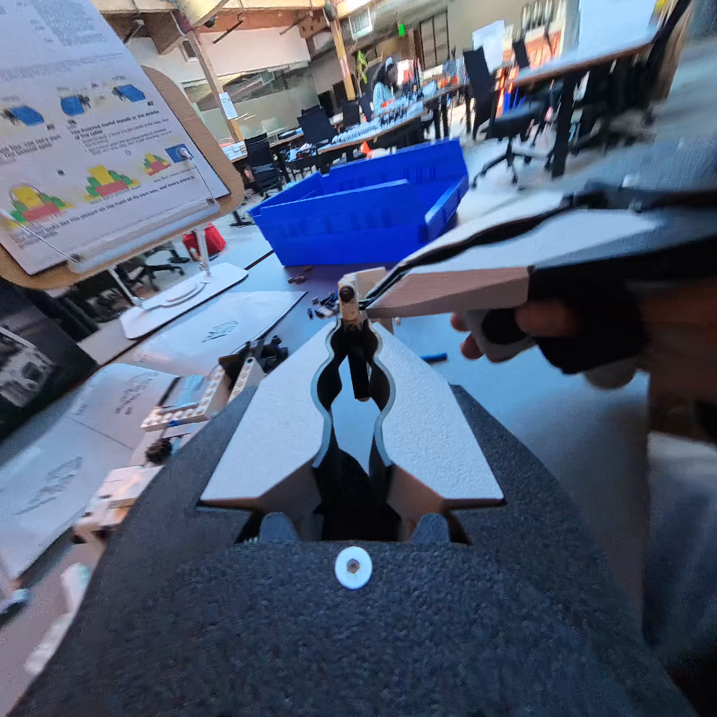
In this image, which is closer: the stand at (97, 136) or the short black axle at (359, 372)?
Going with the short black axle.

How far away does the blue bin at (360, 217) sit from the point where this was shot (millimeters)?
It's about 397 mm away.

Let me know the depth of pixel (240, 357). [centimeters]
It's 21.8 cm away.

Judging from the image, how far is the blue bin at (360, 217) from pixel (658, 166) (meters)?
That's roughly 0.322 m.

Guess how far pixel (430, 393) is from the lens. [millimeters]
It's roughly 93 mm from the lens.

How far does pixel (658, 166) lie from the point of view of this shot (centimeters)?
I'd say 11.7 cm.

